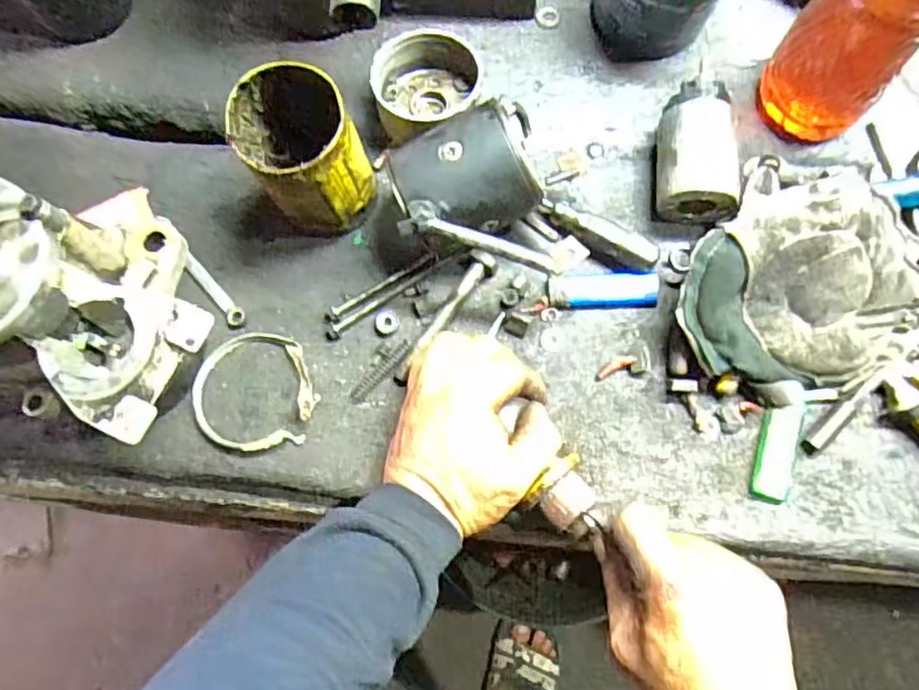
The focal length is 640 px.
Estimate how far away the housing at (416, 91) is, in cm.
49.1
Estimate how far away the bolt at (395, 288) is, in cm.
48.1
